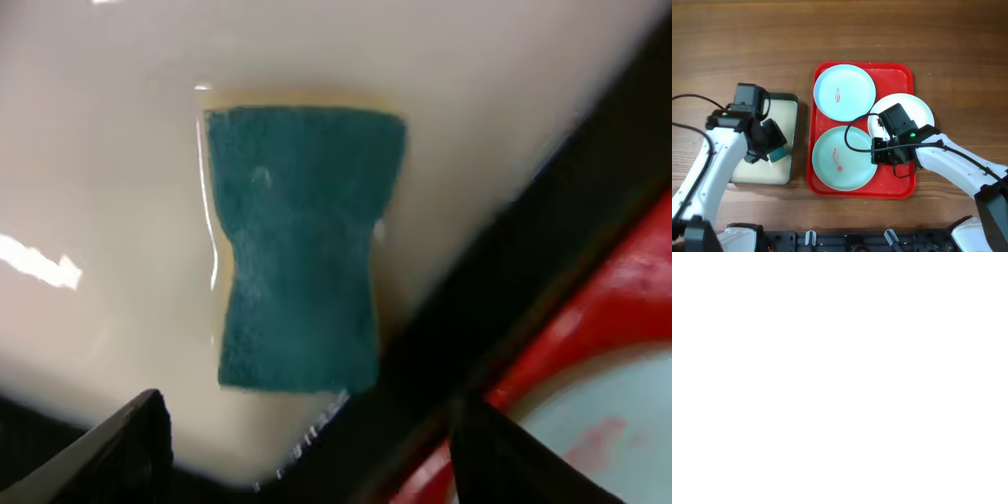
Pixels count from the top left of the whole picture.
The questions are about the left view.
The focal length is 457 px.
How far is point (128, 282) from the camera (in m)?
0.15
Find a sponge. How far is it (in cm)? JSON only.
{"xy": [303, 243], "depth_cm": 13.1}
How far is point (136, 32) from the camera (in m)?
0.12
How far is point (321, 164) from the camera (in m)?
0.12
